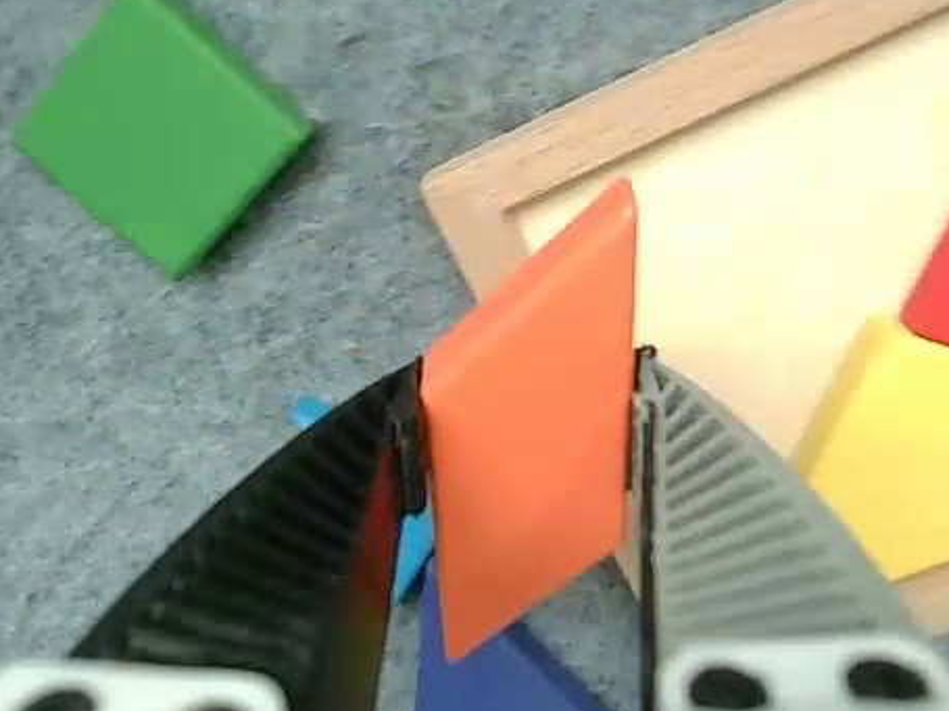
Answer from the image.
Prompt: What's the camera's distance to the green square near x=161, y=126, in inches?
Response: Maybe 5.9 inches.

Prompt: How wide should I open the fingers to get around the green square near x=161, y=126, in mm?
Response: Somewhere near 36 millimetres.

